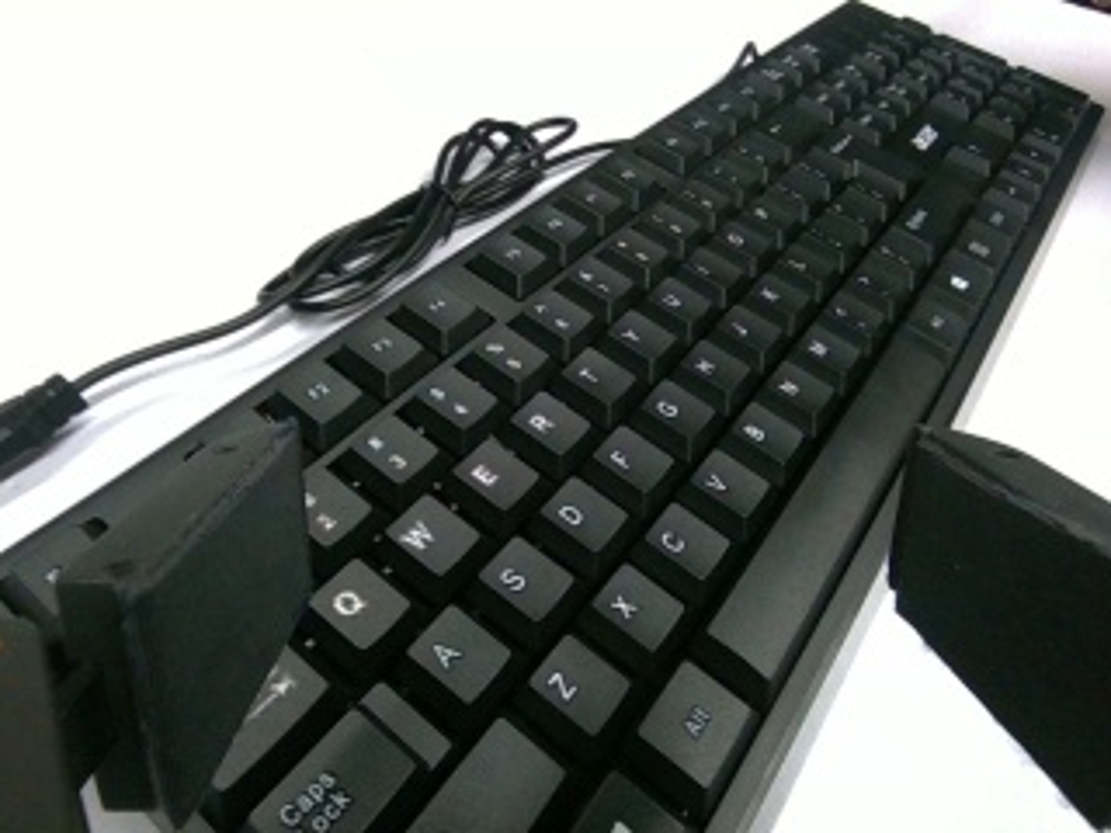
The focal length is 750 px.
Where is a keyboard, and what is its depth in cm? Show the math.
Location: (609, 418)
Endpoints: (459, 250), (797, 751)
Apparent span = √((797 − 459)² + (751 − 250)²) = 604 px
Actual span ≈ 14.1 cm
Distance from the camera = focal length × actual span / apparent span = 750 × 14.1 / 604 = 17.5 cm
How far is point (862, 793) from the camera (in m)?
0.140
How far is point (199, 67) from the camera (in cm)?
28.5
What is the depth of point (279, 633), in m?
0.086
